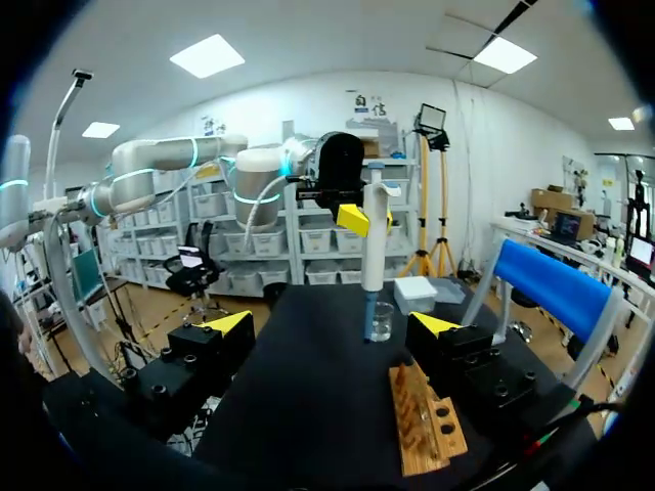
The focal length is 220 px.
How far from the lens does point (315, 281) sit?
2.092 metres

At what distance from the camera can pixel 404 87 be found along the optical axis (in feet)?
6.668

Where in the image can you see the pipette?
[374, 257]

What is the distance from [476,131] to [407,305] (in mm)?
2701

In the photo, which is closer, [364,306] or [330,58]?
[364,306]

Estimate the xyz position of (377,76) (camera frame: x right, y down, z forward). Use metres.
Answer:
(0.547, -1.962, 2.029)

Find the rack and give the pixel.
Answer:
(425,423)

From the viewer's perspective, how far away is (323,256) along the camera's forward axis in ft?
6.568

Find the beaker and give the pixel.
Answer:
[381,322]

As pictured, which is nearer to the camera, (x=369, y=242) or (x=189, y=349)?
(x=189, y=349)

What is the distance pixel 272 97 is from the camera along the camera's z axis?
2.180 meters

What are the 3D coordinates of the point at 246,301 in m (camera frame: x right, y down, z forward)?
(-0.945, 0.691, 2.185)

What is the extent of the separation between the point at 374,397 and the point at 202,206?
2.250 metres

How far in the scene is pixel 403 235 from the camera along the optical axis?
2.303 m

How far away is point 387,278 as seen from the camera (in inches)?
80.20

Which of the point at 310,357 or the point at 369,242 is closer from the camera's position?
the point at 369,242

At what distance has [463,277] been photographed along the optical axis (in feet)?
7.531

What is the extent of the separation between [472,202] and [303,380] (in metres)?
2.703

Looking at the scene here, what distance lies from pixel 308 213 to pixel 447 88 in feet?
7.833

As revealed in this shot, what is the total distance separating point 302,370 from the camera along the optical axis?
394mm
